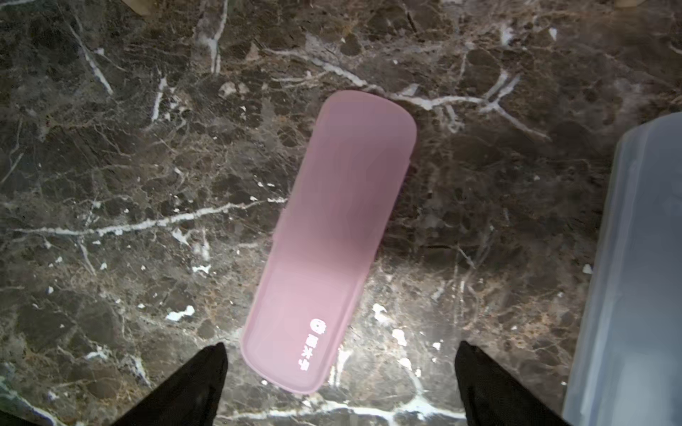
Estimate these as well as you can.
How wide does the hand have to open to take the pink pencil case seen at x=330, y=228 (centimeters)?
Roughly 8.5 cm.

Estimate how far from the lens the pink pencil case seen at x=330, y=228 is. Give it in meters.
Roughly 0.197 m.

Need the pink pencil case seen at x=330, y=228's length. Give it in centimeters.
Roughly 23.9 cm.

